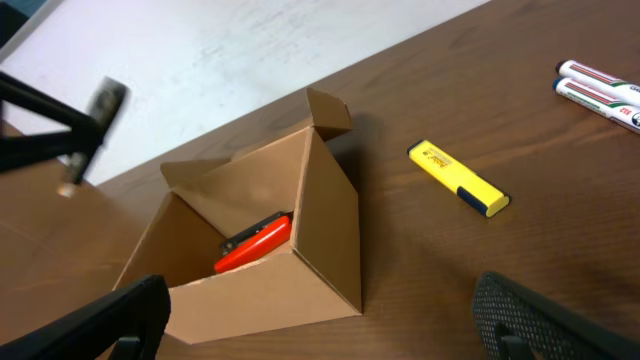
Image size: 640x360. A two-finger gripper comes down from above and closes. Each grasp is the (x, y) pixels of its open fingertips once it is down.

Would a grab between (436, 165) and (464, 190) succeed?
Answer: No

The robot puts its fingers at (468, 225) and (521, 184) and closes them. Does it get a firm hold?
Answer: No

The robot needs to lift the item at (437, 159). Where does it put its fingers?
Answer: [[429, 191], [469, 162]]

